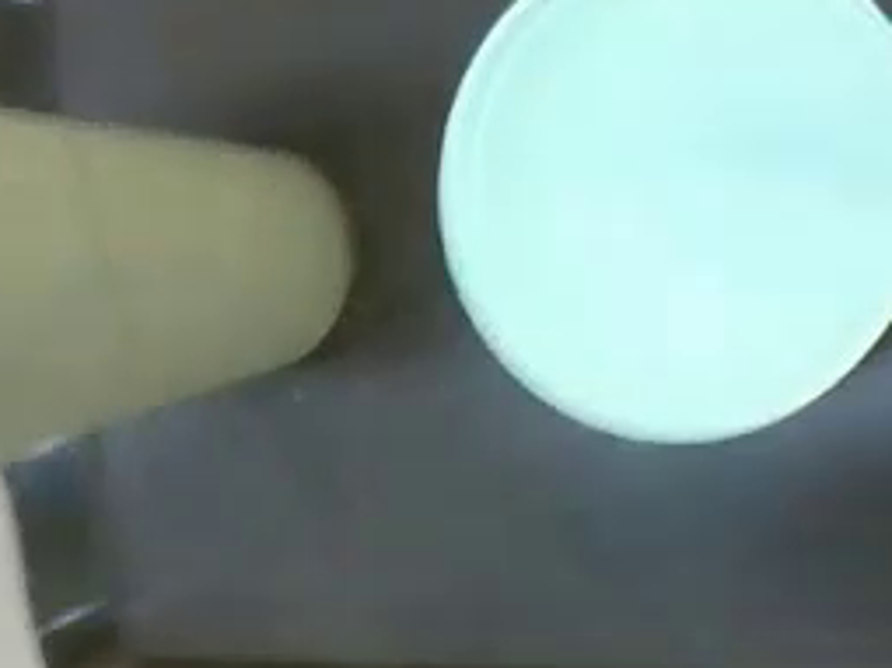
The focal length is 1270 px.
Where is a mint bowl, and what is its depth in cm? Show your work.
Position in the image: (694, 180)
Edge pixels: (487, 32), (882, 328)
Size in pixels = √((882 - 487)² + (328 - 32)²) = 494 px
Actual size ≈ 11.3 cm
Distance = focal length × actual size / size in pixels = 1270 × 11.3 / 494 = 29.1 cm
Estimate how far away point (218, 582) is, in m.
0.412
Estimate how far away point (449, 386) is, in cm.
36.8
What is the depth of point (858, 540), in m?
0.331
